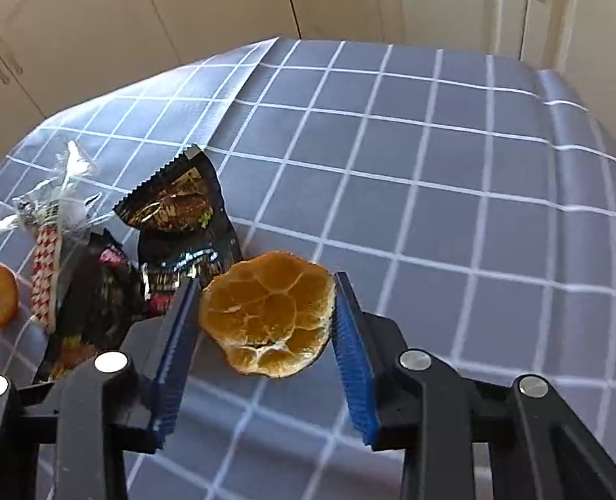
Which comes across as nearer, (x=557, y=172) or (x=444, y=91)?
(x=557, y=172)

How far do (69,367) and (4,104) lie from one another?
3.352ft

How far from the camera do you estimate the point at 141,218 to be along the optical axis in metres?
0.182

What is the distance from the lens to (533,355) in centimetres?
13.5

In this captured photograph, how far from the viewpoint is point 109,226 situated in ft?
0.676

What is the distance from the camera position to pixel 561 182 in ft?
0.541

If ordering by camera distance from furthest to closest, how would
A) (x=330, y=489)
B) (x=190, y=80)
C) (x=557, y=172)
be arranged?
(x=190, y=80) > (x=557, y=172) > (x=330, y=489)

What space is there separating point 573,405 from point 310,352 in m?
0.104

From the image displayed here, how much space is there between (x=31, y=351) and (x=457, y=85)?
27.6cm

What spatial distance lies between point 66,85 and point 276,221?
3.372 ft

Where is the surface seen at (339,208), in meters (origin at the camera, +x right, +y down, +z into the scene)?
(0.015, -0.019, 0.184)

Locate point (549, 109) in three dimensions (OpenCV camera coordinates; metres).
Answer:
(0.138, -0.072, 0.189)

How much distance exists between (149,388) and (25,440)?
31mm

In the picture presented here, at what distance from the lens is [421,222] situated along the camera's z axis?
17.2 cm

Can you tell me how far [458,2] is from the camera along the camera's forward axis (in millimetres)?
690

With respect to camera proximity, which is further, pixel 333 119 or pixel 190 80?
pixel 190 80

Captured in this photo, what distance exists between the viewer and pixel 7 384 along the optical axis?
0.212ft

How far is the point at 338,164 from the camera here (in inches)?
7.75

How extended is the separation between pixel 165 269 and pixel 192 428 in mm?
69

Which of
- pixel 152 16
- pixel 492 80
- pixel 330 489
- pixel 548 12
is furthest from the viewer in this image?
pixel 152 16

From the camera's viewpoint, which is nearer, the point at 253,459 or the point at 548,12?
the point at 253,459

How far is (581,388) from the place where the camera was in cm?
12.3

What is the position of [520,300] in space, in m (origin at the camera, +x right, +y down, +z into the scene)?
(0.085, 0.023, 0.146)
